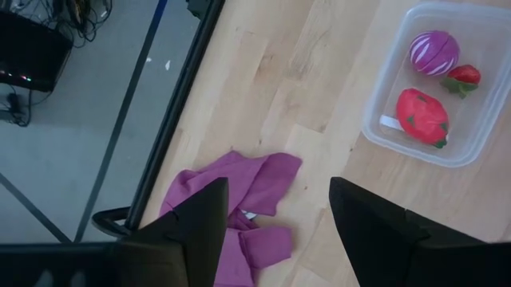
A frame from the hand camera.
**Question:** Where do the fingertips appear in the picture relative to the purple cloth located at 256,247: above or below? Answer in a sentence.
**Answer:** In the picture, the fingertips are above the purple cloth located at 256,247.

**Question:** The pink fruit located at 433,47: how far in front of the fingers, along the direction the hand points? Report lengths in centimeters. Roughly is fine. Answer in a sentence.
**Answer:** The forward distance from the fingertips along the tool axis to the pink fruit located at 433,47 is 22 cm.

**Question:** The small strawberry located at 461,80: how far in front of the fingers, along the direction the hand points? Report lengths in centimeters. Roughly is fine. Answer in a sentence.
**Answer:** The forward distance from the fingertips along the tool axis to the small strawberry located at 461,80 is 22 cm.

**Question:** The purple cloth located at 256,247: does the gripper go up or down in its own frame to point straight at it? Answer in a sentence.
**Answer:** To aim directly at the purple cloth located at 256,247, the end effector must shift, in its own frame, down.

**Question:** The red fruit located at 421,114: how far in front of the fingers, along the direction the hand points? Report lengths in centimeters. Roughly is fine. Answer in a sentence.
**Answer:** The forward distance from the fingertips along the tool axis to the red fruit located at 421,114 is 19 cm.

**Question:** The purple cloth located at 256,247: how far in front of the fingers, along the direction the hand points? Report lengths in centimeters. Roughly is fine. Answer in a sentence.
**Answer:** The forward distance from the fingertips along the tool axis to the purple cloth located at 256,247 is 21 cm.

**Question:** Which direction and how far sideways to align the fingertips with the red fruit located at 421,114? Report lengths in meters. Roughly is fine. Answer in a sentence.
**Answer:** Measured sideways from the fingers, the position of the red fruit located at 421,114 is 0.17 m right.

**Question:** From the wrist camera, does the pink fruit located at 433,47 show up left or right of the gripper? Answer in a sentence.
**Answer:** For alignment with the pink fruit located at 433,47, the direction of travel is right.

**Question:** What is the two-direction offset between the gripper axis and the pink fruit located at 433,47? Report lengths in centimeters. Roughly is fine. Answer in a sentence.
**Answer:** To center the pink fruit located at 433,47 on the tool axis, the gripper moves 19 cm right and 6 cm up.

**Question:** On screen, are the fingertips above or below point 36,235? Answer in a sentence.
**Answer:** In the image, the fingertips are above point 36,235.

